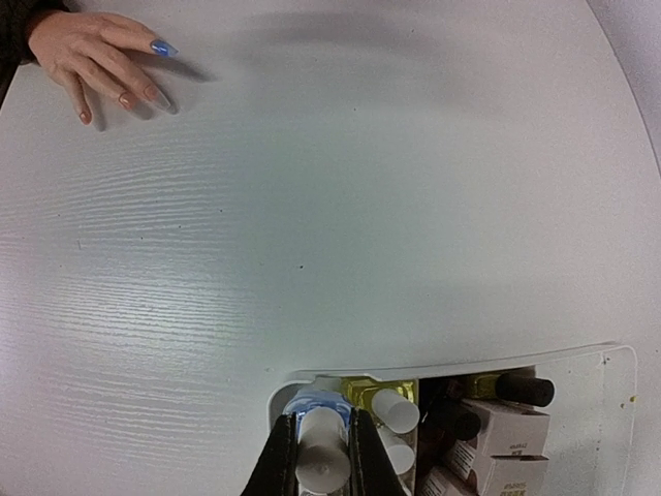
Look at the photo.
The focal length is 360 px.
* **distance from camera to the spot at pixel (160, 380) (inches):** 7.9
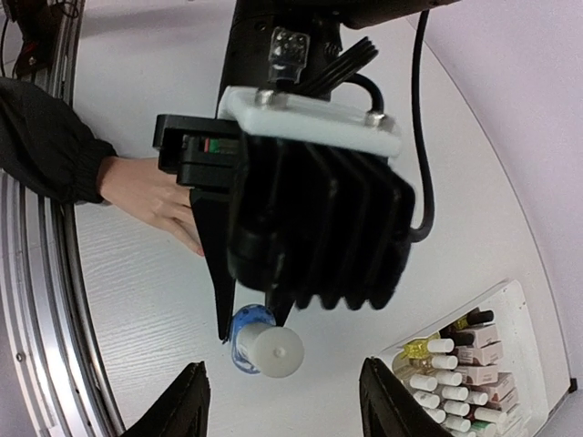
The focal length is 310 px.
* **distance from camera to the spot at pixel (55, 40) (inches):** 14.9
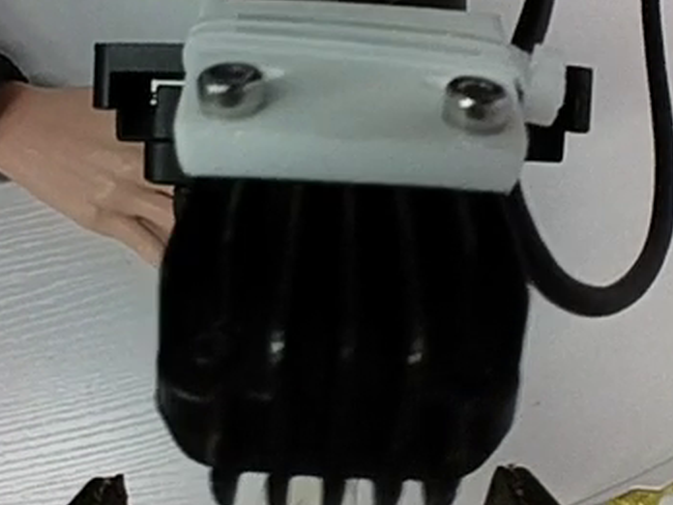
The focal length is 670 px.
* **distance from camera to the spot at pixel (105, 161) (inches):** 12.6
